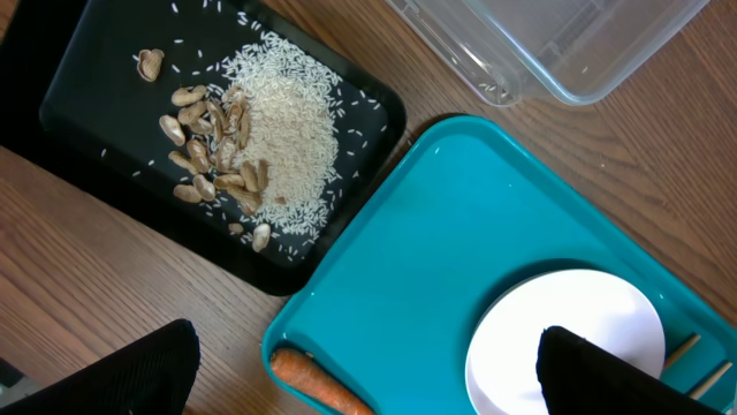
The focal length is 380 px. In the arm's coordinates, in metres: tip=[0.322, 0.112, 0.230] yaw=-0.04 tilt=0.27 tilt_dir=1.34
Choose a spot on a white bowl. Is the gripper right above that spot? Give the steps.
White bowl: pixel (582, 300)
Where the gripper would land: (355, 195)
Gap right in the picture ~ 0.213 m
Gap up in the picture ~ -0.099 m
Picture right, in the arm's axes = (cos(yaw), sin(yaw)) = (cos(-0.04), sin(-0.04)) = (0.999, -0.040)
Picture up, in the arm's axes = (-sin(yaw), cos(yaw)) = (0.040, 0.999)
Move = gap right * picture right + gap up * picture up = 0.213 * (0.999, -0.040) + (-0.099) * (0.040, 0.999) = (0.209, -0.107) m
Goal = tip + move = (0.322, 0.112) + (0.209, -0.107) = (0.531, 0.005) m
Length of the move = sqrt(0.209**2 + (-0.107)**2) = 0.235 m
Lined up (within 0.02 m)? 0.235 >= 0.02, so no
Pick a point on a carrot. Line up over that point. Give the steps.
Carrot: pixel (295, 369)
Where the gripper would land: (355, 195)
Gap right in the picture ~ -0.053 m
Gap up in the picture ~ -0.155 m
Picture right, in the arm's axes = (cos(yaw), sin(yaw)) = (cos(-0.04), sin(-0.04)) = (0.999, -0.040)
Picture up, in the arm's axes = (-sin(yaw), cos(yaw)) = (0.040, 0.999)
Move = gap right * picture right + gap up * picture up = -0.053 * (0.999, -0.040) + (-0.155) * (0.040, 0.999) = (-0.059, -0.153) m
Goal = tip + move = (0.322, 0.112) + (-0.059, -0.153) = (0.263, -0.041) m
Length of the move = sqrt((-0.059)**2 + (-0.153)**2) = 0.164 m
Lined up before moving (within 0.02 m)? 0.164 >= 0.02, so no
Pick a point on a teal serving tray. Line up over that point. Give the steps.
Teal serving tray: pixel (475, 223)
Where the gripper would land: (355, 195)
Gap right in the picture ~ 0.106 m
Gap up in the picture ~ -0.025 m
Picture right, in the arm's axes = (cos(yaw), sin(yaw)) = (cos(-0.04), sin(-0.04)) = (0.999, -0.040)
Picture up, in the arm's axes = (-sin(yaw), cos(yaw)) = (0.040, 0.999)
Move = gap right * picture right + gap up * picture up = 0.106 * (0.999, -0.040) + (-0.025) * (0.040, 0.999) = (0.105, -0.029) m
Goal = tip + move = (0.322, 0.112) + (0.105, -0.029) = (0.427, 0.083) m
Length of the move = sqrt(0.105**2 + (-0.029)**2) = 0.109 m
Lined up before moving (within 0.02 m)? 0.109 >= 0.02, so no
